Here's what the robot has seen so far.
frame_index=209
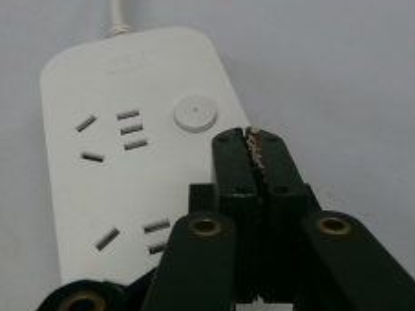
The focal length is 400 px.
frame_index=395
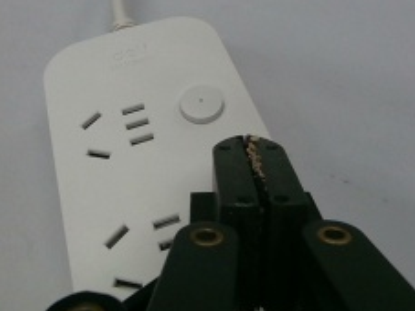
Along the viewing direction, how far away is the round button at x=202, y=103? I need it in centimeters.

roughly 12.8 cm

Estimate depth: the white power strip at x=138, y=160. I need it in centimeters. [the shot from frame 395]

roughly 12.1 cm

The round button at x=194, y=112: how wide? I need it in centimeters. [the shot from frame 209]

roughly 1.4 cm

